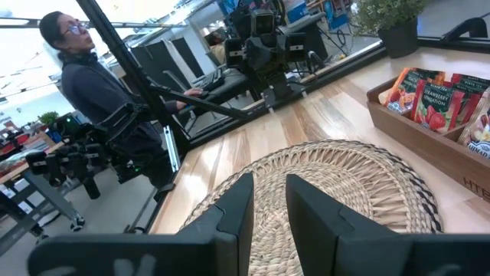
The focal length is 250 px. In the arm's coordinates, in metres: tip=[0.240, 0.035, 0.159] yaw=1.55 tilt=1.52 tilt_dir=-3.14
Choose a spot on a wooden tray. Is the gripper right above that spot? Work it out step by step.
Wooden tray: at (458, 162)
Where the gripper would land: below the image
Error right in the image ≈ 0.156 m
Error up in the image ≈ 0.124 m
Image right, in the arm's axes = (cos(yaw), sin(yaw)) = (cos(1.55), sin(1.55)) = (0.021, 1.000)
Image up, in the arm's axes = (-sin(yaw), cos(yaw)) = (-1.000, 0.021)
Move = error right × image right + error up × image up = 0.156 × (0.021, 1.000) + 0.124 × (-1.000, 0.021) = (-0.121, 0.159) m
New position = tip + move = (0.240, 0.035) + (-0.121, 0.159) = (0.119, 0.194) m
Length of the move = √((-0.121)² + 0.159²) = 0.200 m
Lined up (within 0.02 m)? 0.200 ≥ 0.02, so no
